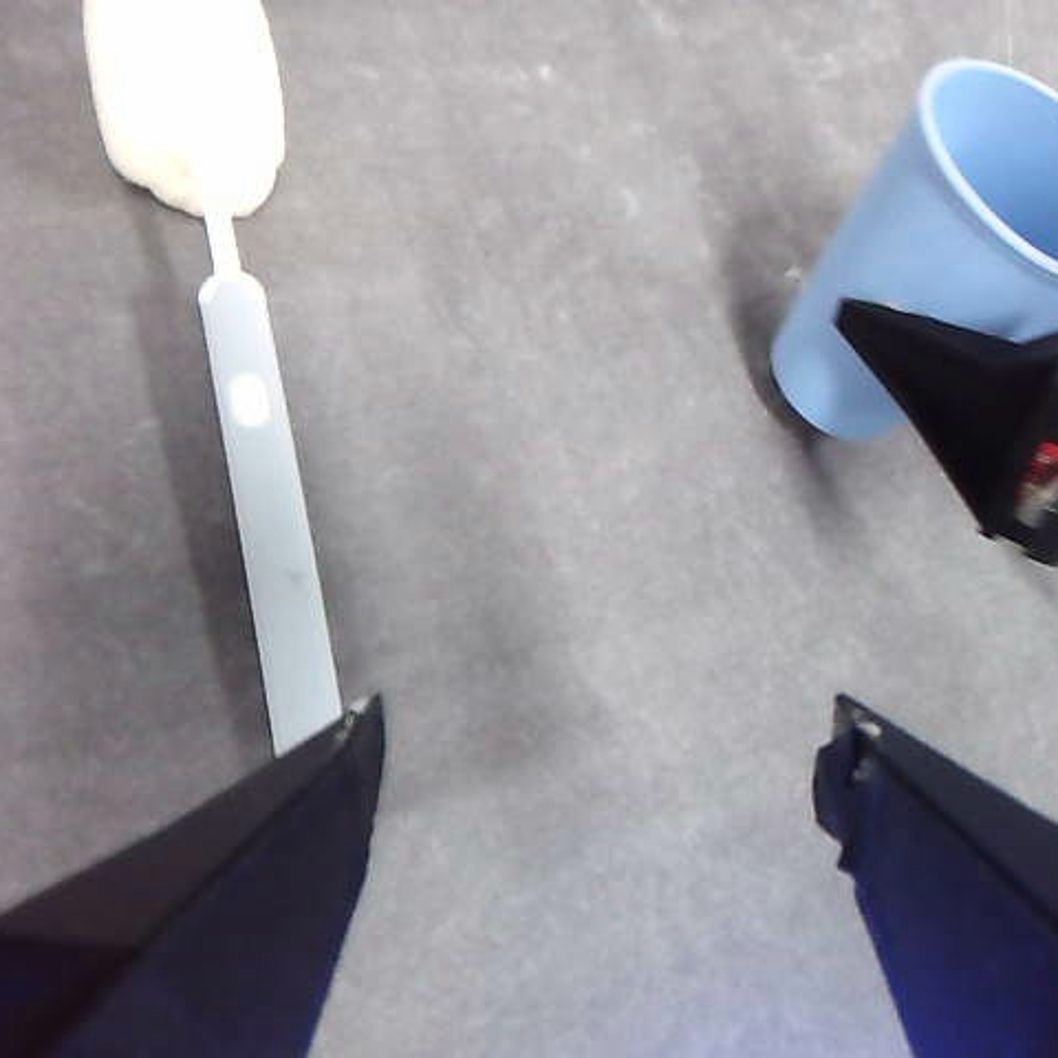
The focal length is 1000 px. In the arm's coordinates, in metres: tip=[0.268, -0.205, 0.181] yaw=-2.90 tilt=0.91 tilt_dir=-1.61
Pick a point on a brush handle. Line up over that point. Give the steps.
Brush handle: at (278, 556)
Where the gripper would land: (392, 939)
Offset right in the image ≈ -0.044 m
Offset up in the image ≈ 0.095 m
Image right, in the arm's axes = (cos(yaw), sin(yaw)) = (cos(-2.90), sin(-2.90)) = (-0.971, -0.239)
Image up, in the arm's axes = (-sin(yaw), cos(yaw)) = (0.239, -0.971)
Move = offset right * image right + offset up * image up = -0.044 * (-0.971, -0.239) + 0.095 * (0.239, -0.971) = (0.065, -0.082) m
Goal = tip + move = (0.268, -0.205) + (0.065, -0.082) = (0.333, -0.287) m
Length of the move = sqrt(0.065^2 + (-0.082)^2) = 0.105 m
Lined up before moving (within 0.02 m)? 0.105 >= 0.02, so no
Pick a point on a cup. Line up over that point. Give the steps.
Cup: at (966, 197)
Where the gripper would land: (392, 939)
Offset right in the image ≈ 0.118 m
Offset up in the image ≈ 0.180 m
Image right, in the arm's axes = (cos(yaw), sin(yaw)) = (cos(-2.90), sin(-2.90)) = (-0.971, -0.239)
Image up, in the arm's axes = (-sin(yaw), cos(yaw)) = (0.239, -0.971)
Move = offset right * image right + offset up * image up = 0.118 * (-0.971, -0.239) + 0.180 * (0.239, -0.971) = (-0.072, -0.203) m
Goal = tip + move = (0.268, -0.205) + (-0.072, -0.203) = (0.196, -0.408) m
Length of the move = sqrt((-0.072)^2 + (-0.203)^2) = 0.215 m
Lined up before moving (within 0.02 m)? 0.215 >= 0.02, so no
